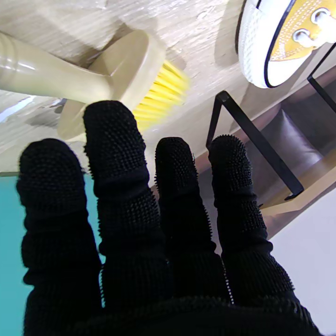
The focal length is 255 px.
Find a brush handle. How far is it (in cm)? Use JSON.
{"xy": [22, 72], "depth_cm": 9.8}
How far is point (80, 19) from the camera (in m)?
0.12
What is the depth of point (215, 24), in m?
0.20
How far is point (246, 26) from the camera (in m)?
0.20
